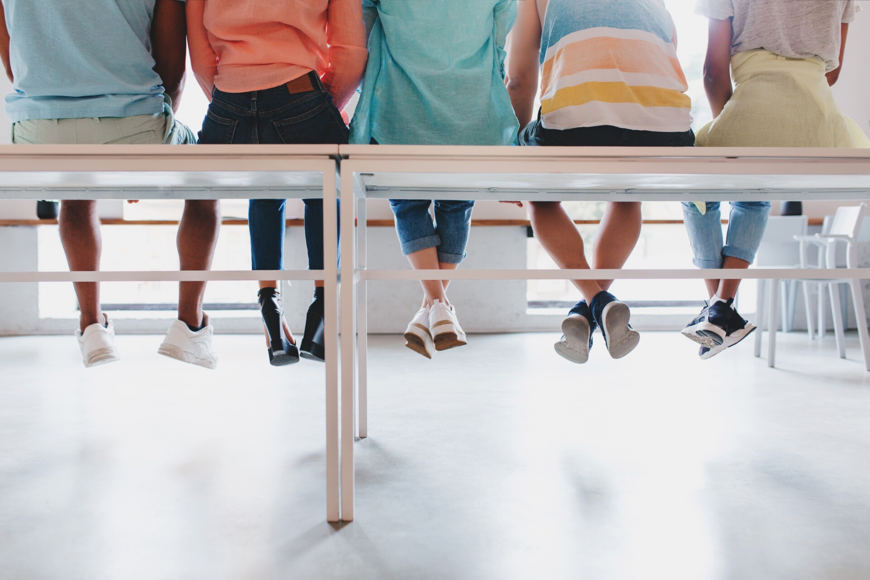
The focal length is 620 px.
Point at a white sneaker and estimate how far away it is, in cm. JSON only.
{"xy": [190, 344], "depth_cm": 167.2}
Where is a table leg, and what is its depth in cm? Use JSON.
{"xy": [331, 342], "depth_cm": 131.0}
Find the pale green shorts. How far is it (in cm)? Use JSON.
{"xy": [104, 129], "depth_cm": 155.2}
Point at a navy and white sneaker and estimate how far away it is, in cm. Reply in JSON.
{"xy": [717, 328], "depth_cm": 173.6}
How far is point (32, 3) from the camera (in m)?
1.520
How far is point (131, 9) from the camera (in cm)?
159.6
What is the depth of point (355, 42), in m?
1.599
